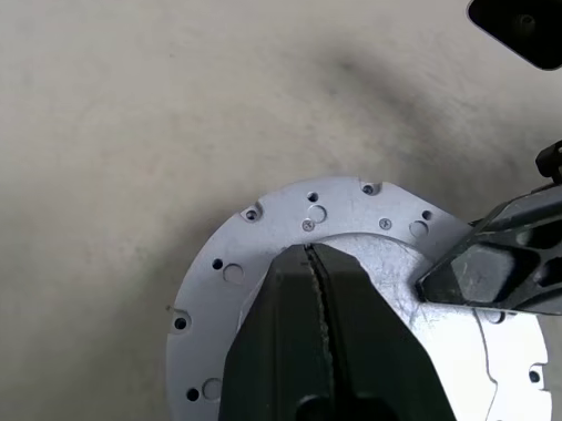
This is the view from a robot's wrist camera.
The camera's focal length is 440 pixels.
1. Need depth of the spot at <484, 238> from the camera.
About 11.0 centimetres.
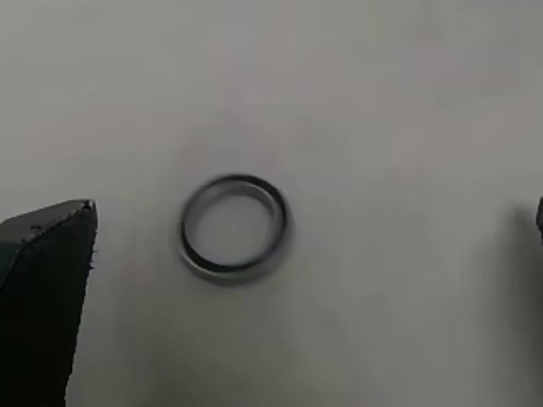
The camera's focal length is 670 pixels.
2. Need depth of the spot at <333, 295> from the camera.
About 10.7 centimetres.
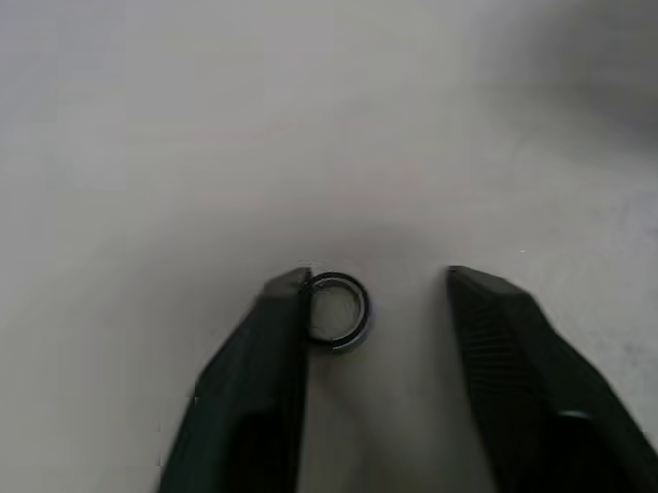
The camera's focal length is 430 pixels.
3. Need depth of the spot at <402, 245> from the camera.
About 10.7 centimetres.
